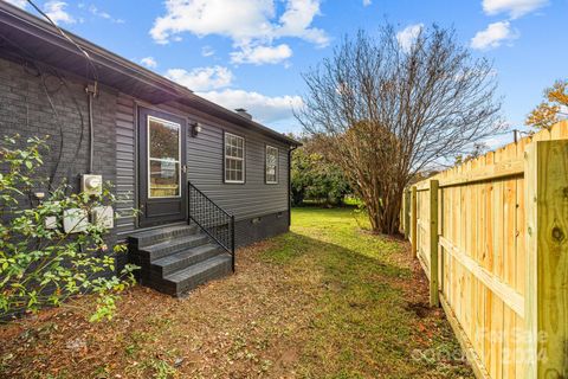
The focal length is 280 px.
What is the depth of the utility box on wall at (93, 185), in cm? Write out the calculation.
Edge pixels: (80, 184), (102, 184)
True size ≈ 29.1 cm
Size in pixels = 102 − 80 = 22 px
Distance = focal length × true size ÷ size in pixels = 280 × 29.1 ÷ 22 = 370.4 cm
